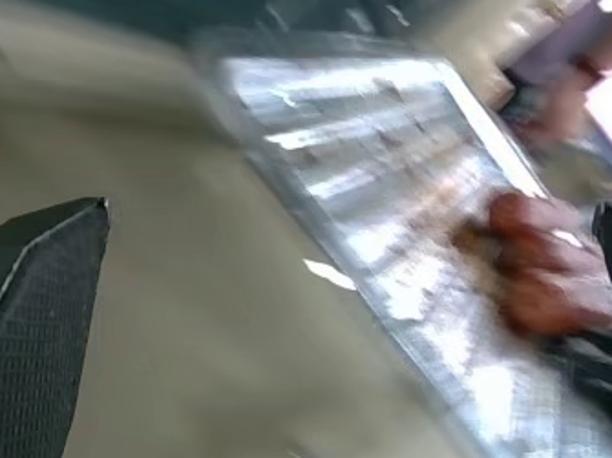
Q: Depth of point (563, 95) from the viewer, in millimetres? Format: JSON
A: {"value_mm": 910}
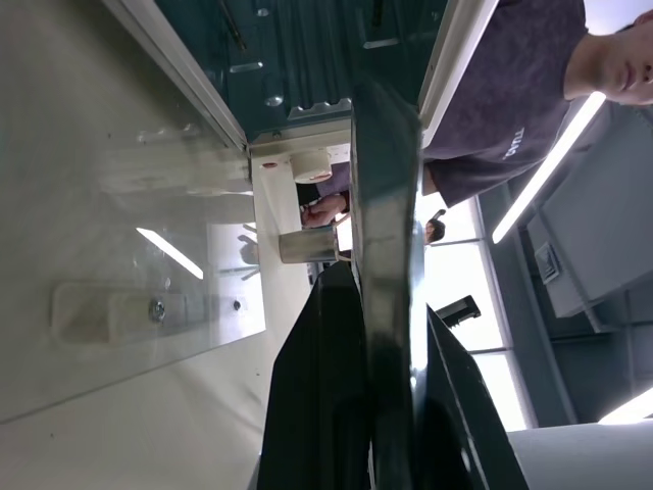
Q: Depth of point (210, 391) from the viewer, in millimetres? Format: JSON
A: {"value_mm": 249}
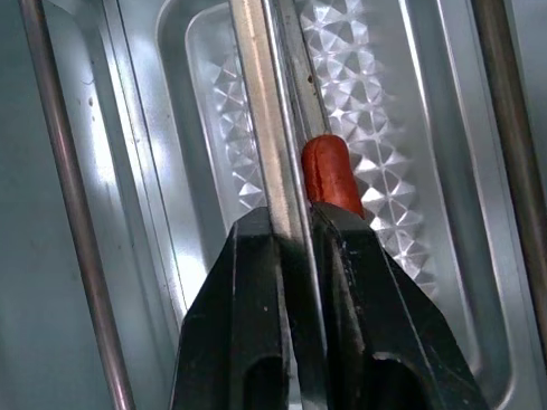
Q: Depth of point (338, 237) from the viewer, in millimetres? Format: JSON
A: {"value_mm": 74}
